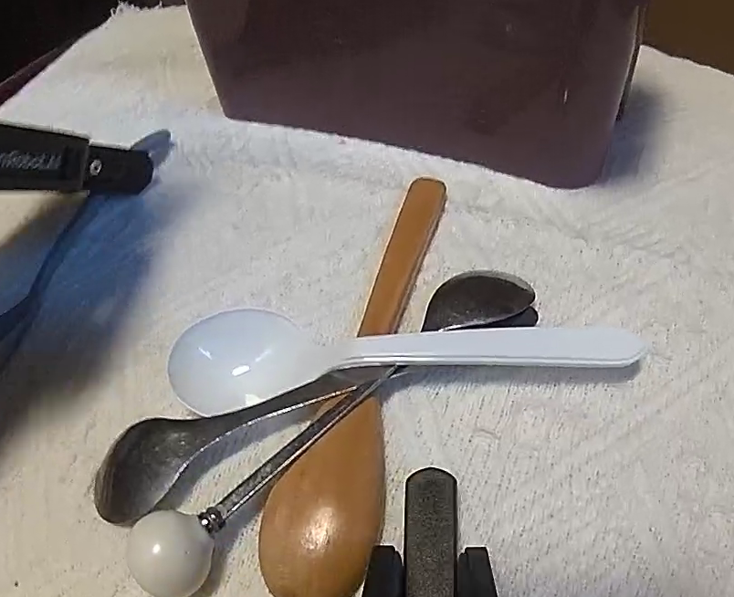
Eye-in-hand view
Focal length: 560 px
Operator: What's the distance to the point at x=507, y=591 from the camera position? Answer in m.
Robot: about 0.114 metres
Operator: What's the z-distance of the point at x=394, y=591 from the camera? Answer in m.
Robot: about 0.097 metres
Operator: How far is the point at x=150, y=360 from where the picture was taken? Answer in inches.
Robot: about 6.8 inches
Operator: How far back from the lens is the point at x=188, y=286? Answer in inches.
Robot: about 7.5 inches
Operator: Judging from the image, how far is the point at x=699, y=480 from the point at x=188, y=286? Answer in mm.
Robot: about 172 millimetres
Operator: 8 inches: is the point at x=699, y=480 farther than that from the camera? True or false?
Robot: false
